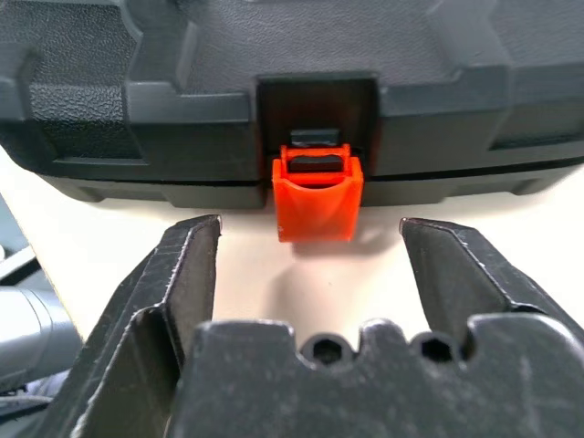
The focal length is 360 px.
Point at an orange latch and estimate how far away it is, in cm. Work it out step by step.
Location: (314, 200)
Endpoints: (273, 194), (362, 192)
Size in the image = sqrt((362 - 273)^2 + (194 - 192)^2) = 89 px
Real size: about 2.7 cm
Distance from the camera = focal length * real size / size in the image = 360 * 2.7 / 89 = 10.9 cm
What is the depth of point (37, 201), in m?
0.161
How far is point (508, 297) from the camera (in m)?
0.062
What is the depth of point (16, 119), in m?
0.108
